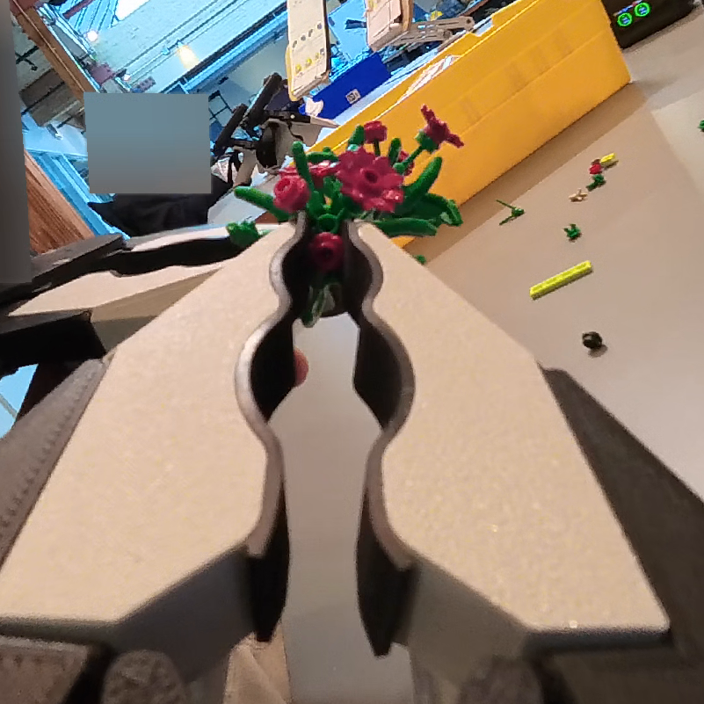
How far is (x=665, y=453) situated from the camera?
0.720 ft

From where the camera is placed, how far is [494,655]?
0.069 meters

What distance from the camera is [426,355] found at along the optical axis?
97 mm

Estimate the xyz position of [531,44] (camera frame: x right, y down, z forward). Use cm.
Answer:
(14.4, -25.1, 55.5)

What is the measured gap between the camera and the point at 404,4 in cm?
132.2

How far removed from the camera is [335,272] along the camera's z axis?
13.8 cm

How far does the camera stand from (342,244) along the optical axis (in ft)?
0.440

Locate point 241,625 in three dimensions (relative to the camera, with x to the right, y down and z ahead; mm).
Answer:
(-12, 27, 75)

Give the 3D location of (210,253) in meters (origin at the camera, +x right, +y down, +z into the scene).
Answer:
(-0.044, -0.032, 0.217)

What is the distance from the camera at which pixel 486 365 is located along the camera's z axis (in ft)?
0.315

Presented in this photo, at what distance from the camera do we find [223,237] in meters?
0.214

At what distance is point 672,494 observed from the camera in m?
0.080
